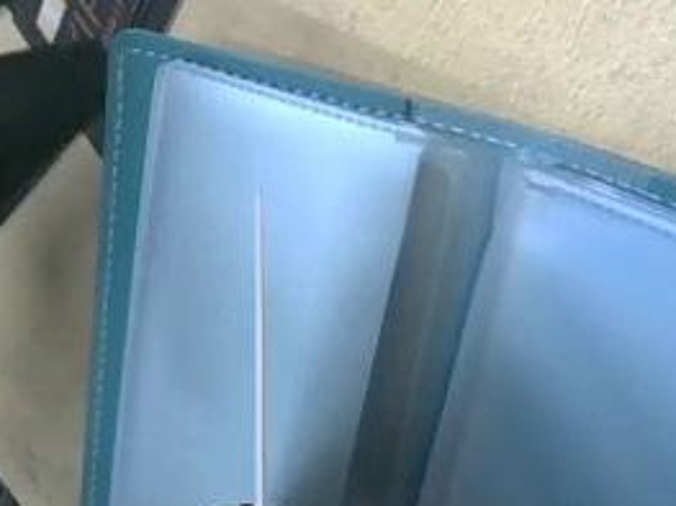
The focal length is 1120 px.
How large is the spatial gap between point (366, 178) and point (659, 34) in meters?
0.04

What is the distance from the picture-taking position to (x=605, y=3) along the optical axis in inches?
6.19

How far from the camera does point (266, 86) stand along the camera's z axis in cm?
17.7

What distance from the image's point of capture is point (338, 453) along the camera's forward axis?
0.18 meters

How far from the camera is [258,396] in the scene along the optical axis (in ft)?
0.61

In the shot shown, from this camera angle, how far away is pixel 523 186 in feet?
0.51

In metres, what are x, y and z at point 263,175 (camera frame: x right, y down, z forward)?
(-0.012, -0.012, 0.179)

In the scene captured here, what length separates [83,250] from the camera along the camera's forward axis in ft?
0.84

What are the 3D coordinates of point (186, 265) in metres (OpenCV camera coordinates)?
(-0.026, 0.002, 0.192)

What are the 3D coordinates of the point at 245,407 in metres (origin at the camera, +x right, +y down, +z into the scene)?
(-0.016, 0.026, 0.189)

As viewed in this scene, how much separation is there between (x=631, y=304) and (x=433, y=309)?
32 mm

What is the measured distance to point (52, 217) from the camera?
0.27 meters

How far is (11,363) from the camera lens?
11.22 inches

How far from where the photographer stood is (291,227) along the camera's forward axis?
177mm

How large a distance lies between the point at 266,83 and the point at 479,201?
0.04 meters
